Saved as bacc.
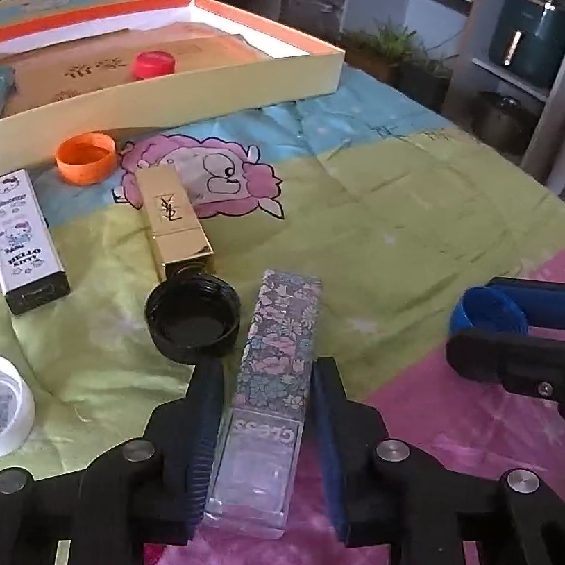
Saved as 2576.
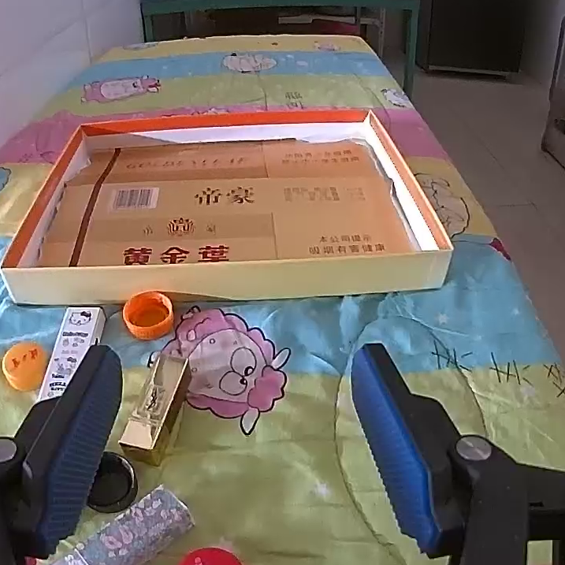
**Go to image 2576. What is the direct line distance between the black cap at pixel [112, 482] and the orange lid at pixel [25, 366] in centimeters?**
9.3 cm

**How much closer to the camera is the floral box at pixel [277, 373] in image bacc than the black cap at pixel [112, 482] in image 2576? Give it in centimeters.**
9.0 cm

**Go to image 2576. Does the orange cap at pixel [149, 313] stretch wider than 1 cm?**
yes

